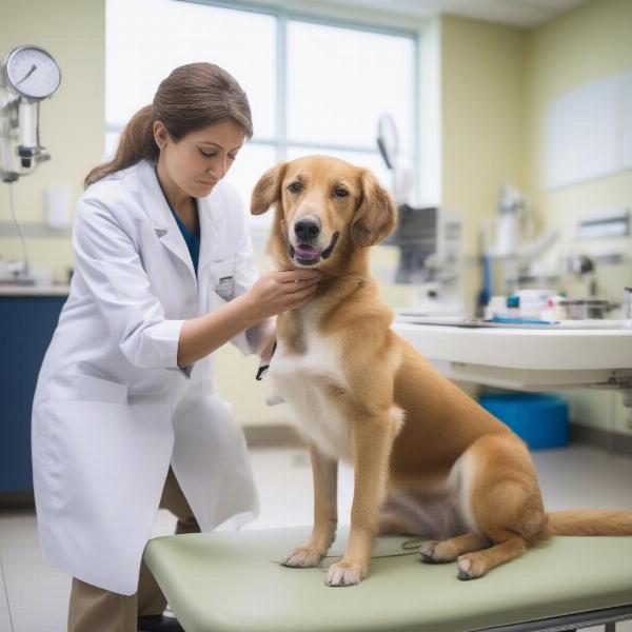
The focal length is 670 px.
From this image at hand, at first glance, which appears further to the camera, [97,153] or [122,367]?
[97,153]

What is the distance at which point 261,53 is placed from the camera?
12.4ft

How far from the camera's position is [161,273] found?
1.36 meters

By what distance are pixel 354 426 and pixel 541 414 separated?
317 centimetres

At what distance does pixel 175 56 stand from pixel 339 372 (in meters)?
1.89

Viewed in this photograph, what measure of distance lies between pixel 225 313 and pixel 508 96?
421cm

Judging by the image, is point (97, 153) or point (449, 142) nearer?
point (97, 153)

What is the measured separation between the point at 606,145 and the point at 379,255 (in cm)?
151

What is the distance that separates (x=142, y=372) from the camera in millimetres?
1331

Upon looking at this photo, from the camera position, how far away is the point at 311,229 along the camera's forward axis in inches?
41.3

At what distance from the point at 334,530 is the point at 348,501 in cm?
94

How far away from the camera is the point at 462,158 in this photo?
4.61 meters

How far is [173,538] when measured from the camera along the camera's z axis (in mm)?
1177

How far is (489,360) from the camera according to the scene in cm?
157

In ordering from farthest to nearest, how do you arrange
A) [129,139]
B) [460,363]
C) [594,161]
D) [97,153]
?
1. [594,161]
2. [97,153]
3. [460,363]
4. [129,139]

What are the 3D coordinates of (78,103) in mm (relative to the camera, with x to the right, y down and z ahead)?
(-896, -800, 2541)

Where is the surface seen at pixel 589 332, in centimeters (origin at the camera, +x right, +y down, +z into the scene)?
(58, 3, 143)

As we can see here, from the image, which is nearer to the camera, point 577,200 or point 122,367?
point 122,367

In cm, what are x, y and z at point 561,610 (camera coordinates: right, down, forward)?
(35, 42, 96)

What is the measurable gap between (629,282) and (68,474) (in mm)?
3402

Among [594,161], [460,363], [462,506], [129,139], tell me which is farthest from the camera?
[594,161]

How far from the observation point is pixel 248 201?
4.09 feet

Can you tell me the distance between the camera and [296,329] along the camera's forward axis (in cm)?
114
